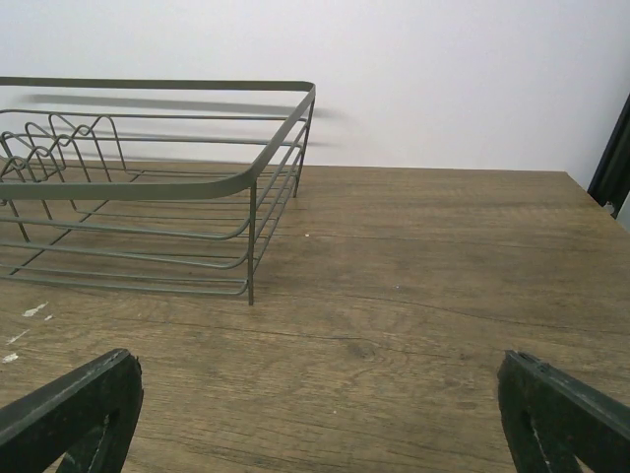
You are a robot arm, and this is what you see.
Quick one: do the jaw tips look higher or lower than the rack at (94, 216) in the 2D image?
Lower

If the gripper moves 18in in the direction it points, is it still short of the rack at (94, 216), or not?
Nope

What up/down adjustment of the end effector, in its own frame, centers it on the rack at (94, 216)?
3.2in down

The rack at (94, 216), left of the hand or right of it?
Left

